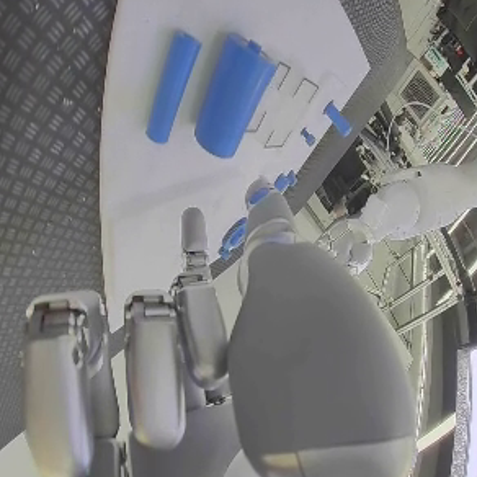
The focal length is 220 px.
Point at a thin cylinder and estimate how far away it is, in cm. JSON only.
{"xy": [175, 85], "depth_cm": 9.4}
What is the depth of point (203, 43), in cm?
10.0
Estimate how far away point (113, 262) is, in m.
0.195
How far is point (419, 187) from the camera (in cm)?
34.3
